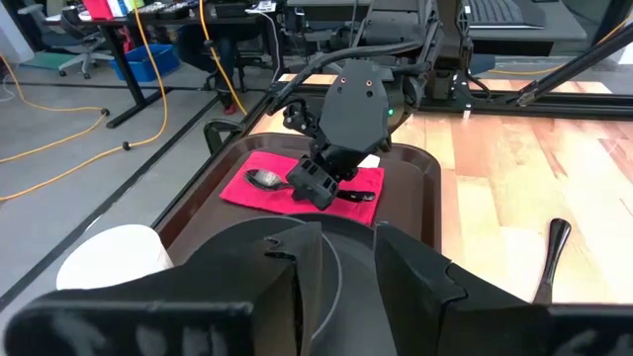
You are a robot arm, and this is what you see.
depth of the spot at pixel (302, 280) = 6.4 centimeters
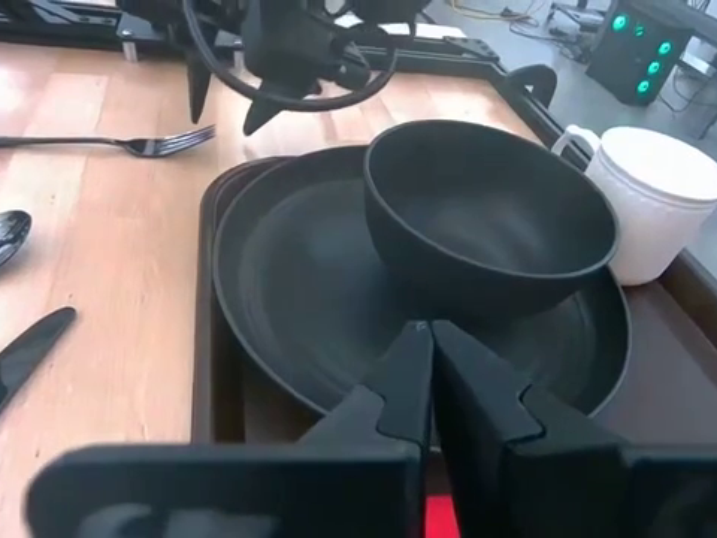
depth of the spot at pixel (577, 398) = 25.4 centimeters
